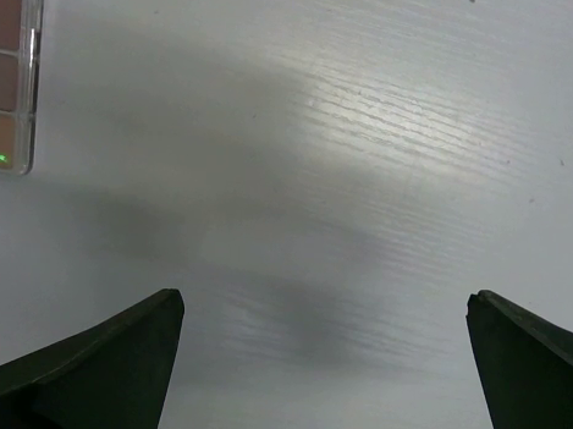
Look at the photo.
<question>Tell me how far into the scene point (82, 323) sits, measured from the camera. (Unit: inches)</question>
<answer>8.0 inches.</answer>
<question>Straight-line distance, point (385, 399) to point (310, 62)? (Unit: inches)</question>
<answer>About 5.9 inches apart.</answer>
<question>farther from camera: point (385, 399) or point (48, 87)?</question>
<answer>Point (385, 399) sits farther back.</answer>
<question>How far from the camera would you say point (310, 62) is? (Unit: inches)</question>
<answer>It's about 7.3 inches away.</answer>
